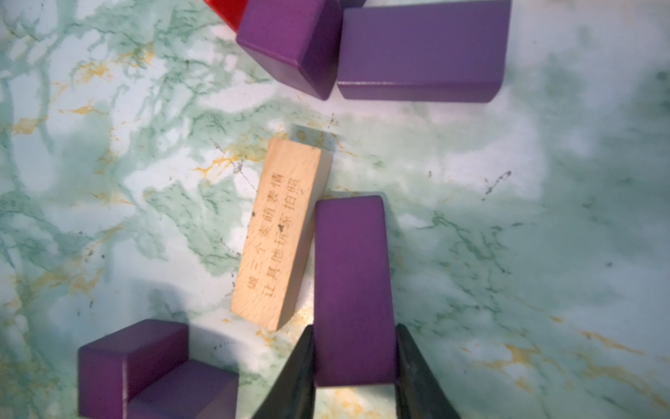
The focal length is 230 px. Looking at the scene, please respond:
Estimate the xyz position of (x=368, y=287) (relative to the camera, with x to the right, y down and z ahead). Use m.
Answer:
(0.008, 0.029, 0.089)

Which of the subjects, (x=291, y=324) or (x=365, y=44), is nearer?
(x=365, y=44)

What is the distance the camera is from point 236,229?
0.122m

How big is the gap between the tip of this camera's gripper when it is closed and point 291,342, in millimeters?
37

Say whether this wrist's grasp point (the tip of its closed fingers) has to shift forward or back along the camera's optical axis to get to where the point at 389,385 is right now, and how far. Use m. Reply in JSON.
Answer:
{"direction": "back", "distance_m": 0.029}

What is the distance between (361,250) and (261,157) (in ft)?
0.226

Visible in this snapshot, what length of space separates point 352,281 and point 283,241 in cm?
3.4

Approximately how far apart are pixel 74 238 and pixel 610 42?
0.956 feet

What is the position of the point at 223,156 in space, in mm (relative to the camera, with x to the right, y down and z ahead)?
(-66, -24, 124)

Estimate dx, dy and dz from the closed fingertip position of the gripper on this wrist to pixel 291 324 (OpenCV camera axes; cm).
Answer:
(-2.8, 0.4, 1.9)

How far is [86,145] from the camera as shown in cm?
14.7

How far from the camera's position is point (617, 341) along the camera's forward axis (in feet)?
0.284

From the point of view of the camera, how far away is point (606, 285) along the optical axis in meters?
0.088

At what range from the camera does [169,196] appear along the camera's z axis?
0.434 feet

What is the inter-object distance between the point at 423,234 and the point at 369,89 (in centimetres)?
6.2

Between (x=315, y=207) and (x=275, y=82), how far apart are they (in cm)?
6.5

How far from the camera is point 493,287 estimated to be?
96 mm

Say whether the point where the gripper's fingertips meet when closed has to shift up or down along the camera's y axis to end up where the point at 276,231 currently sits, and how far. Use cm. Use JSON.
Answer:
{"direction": "up", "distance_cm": 4.0}

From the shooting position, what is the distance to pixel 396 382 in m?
0.067

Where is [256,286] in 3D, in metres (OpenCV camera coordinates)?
(-0.040, 0.034, 0.103)

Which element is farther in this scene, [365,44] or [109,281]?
[109,281]

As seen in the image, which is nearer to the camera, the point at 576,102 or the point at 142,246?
the point at 576,102

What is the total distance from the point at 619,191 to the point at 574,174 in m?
0.016

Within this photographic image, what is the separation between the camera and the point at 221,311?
0.407 feet

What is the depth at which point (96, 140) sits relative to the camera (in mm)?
145
